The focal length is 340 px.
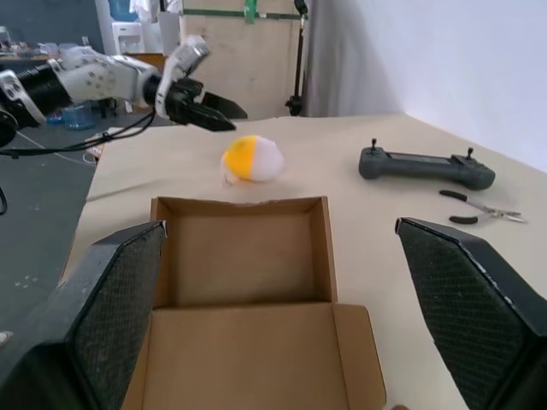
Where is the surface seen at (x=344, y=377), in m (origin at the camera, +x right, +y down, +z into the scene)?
(0.055, 0.122, 0.235)

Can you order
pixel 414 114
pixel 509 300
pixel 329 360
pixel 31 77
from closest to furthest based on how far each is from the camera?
pixel 509 300 → pixel 329 360 → pixel 31 77 → pixel 414 114

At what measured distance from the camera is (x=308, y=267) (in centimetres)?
32.3

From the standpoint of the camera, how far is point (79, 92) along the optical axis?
42.4cm

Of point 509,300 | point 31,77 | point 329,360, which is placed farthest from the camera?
point 31,77

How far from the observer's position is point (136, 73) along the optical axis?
44.5 centimetres

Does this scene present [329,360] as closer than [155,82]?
Yes

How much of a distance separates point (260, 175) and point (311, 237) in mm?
189

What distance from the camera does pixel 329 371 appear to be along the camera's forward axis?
0.777ft

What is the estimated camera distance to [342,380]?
0.234 metres

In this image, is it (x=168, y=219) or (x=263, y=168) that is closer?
(x=168, y=219)

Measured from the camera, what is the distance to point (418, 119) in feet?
3.057

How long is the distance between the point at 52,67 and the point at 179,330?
362 mm

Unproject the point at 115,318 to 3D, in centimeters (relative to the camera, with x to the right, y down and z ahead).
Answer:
(-3.0, 2.3, 6.7)

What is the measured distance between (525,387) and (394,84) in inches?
42.26

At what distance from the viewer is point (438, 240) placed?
0.081 metres

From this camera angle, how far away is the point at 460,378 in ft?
0.237

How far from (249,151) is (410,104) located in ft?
2.217

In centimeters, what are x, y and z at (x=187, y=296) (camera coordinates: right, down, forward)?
(-7.2, 8.4, 30.5)

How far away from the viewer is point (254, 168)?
482mm

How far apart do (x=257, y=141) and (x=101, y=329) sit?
1.415 feet

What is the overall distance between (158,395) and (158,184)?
35.4 centimetres

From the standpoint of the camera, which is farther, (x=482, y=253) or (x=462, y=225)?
(x=462, y=225)
